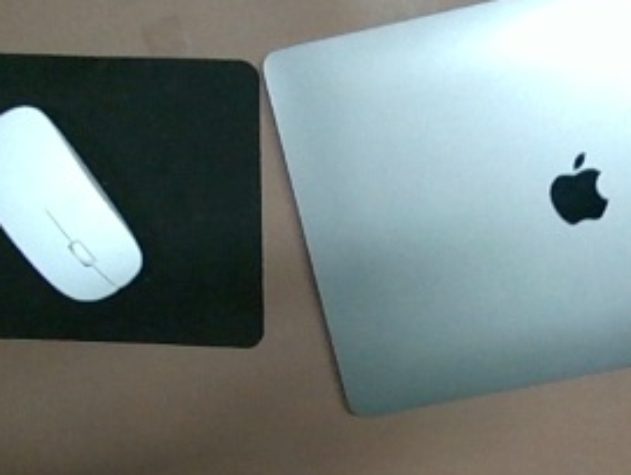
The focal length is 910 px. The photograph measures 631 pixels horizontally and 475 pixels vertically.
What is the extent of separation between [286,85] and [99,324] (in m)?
0.178

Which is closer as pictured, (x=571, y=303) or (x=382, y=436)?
(x=571, y=303)

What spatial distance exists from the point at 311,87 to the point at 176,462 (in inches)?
9.34

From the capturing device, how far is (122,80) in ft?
1.716

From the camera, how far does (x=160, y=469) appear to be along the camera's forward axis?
0.557m

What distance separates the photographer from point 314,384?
21.00 inches

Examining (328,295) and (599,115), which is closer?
(599,115)

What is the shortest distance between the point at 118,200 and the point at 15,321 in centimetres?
9.8

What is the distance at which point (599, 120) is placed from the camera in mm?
480

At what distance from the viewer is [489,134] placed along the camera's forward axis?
49.0cm

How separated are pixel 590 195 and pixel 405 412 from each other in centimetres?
16.5

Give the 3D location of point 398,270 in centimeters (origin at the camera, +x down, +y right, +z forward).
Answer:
(1.9, 4.8, 51.0)

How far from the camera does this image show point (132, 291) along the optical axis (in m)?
0.542

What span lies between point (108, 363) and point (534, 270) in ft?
0.837

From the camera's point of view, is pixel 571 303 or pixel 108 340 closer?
pixel 571 303

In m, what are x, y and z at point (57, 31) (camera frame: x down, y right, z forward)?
(-0.110, -0.137, 0.525)

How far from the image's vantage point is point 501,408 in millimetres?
517

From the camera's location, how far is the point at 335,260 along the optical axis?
20.30 inches

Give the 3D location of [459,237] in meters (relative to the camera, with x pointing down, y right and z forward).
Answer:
(0.000, 0.081, 0.501)

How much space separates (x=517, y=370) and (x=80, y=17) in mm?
309

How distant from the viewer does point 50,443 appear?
56.6 cm
